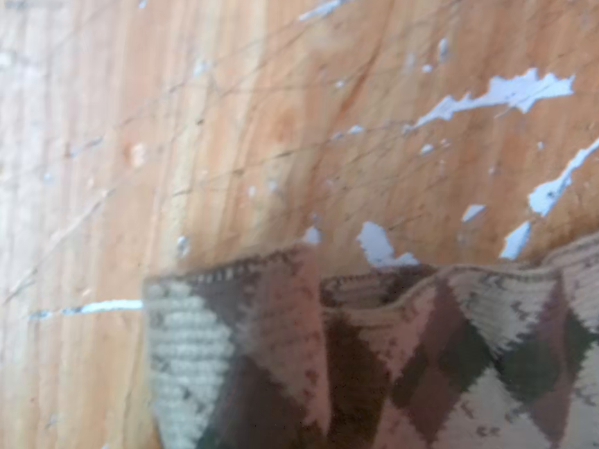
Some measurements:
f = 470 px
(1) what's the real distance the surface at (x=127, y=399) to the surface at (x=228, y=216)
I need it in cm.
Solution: approx. 4.3 centimeters
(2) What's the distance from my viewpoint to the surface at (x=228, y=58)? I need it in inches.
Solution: approx. 3.7 inches
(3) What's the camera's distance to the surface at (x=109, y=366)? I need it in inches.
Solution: approx. 3.7 inches
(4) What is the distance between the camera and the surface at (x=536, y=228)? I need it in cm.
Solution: approx. 11.7 centimeters
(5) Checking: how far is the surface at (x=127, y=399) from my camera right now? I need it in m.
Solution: approx. 0.097 meters
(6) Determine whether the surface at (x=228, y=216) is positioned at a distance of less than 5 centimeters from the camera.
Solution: no
